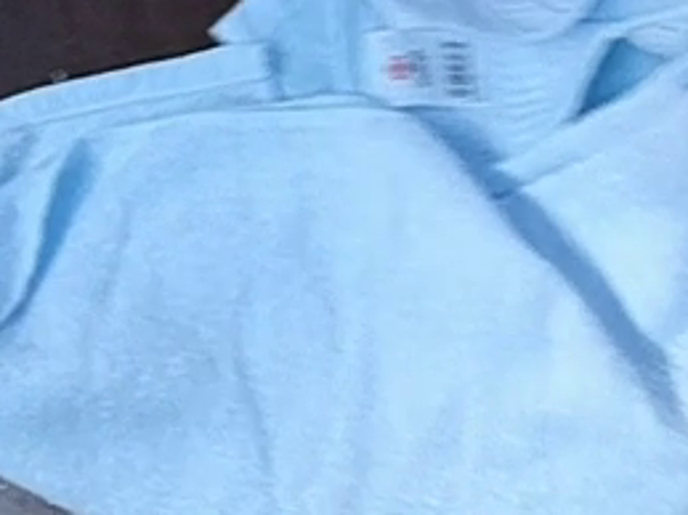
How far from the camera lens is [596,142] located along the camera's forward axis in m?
0.303

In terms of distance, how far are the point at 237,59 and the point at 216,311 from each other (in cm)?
10.2

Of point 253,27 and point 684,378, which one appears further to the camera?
point 253,27

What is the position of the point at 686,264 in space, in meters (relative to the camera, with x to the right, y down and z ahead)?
(0.120, 0.005, 0.301)

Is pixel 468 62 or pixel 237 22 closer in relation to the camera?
pixel 468 62

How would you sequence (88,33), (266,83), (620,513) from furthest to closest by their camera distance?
(88,33)
(266,83)
(620,513)

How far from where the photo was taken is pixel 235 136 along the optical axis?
332 mm

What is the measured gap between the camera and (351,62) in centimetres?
33.7

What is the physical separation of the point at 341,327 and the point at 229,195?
0.063 meters

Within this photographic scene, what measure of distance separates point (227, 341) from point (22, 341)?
7.5 centimetres

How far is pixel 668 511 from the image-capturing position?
0.292m

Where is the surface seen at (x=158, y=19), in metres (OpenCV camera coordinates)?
(-0.079, -0.101, 0.370)

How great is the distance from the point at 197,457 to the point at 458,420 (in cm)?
9.3

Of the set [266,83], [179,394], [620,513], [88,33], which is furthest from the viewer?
[88,33]

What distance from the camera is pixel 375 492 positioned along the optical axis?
1.035 ft

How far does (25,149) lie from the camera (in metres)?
0.354

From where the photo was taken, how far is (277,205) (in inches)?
12.82

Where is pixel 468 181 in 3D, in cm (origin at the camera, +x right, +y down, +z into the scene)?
(4.3, -2.6, 31.2)

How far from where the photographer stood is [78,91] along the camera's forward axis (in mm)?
359

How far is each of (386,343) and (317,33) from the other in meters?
0.124

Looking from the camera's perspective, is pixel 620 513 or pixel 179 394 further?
pixel 179 394

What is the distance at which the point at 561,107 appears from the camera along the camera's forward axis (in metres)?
0.316

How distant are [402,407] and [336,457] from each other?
30 mm
